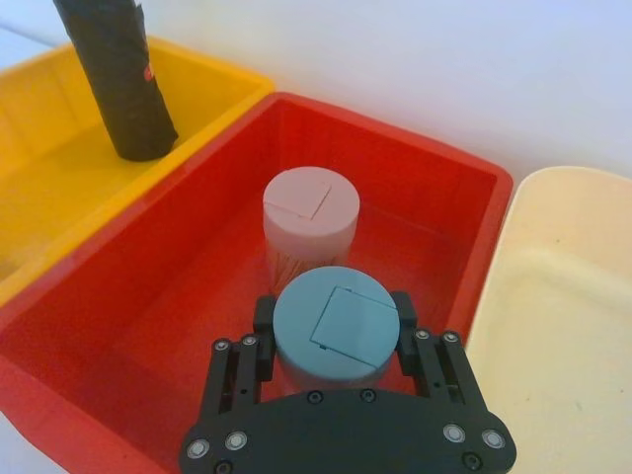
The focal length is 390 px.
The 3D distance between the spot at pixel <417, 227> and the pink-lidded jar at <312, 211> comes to 12.9 centimeters.
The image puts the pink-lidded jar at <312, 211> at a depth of 19.2 centimeters.
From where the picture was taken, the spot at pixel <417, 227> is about 29.4 centimeters away.
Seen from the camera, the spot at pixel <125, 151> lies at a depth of 31.8 centimeters.
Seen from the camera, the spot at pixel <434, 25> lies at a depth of 26.0 centimeters.
